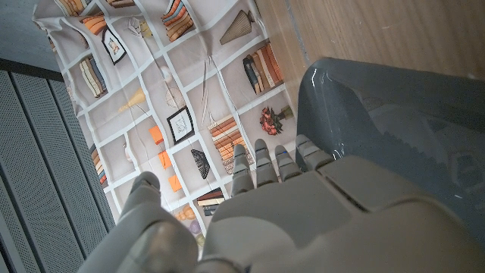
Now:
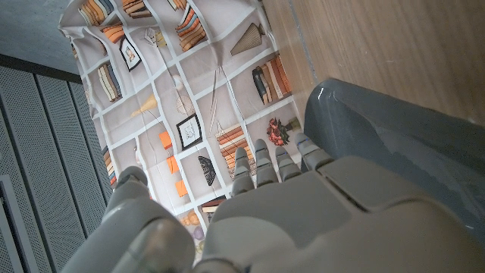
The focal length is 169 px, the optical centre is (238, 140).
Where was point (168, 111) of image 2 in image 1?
[158, 105]
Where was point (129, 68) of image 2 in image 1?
[113, 61]
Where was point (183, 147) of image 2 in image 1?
[175, 141]
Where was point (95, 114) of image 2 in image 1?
[79, 112]
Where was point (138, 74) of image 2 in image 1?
[123, 67]
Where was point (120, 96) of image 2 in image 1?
[106, 91]
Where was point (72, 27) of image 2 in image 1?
[48, 19]
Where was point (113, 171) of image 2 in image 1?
[102, 170]
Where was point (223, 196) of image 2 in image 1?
[219, 189]
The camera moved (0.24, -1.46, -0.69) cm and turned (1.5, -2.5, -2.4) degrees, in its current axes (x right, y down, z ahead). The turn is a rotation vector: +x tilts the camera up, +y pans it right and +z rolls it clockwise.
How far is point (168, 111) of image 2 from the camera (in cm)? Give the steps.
Match in image 1: (158, 105)
Lens distortion: small
Corrected for the turn = (158, 105) rotated by (-1.5, 2.5, 2.4) degrees = (169, 107)
Disparity in y = 107 - 111 = -4 px, too small to triangulate
Estimated depth: about 68.3 cm
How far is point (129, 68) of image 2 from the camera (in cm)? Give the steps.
Match in image 1: (113, 61)
Lens distortion: small, but non-square pixels can throw off triangulation
Estimated depth: about 74.0 cm
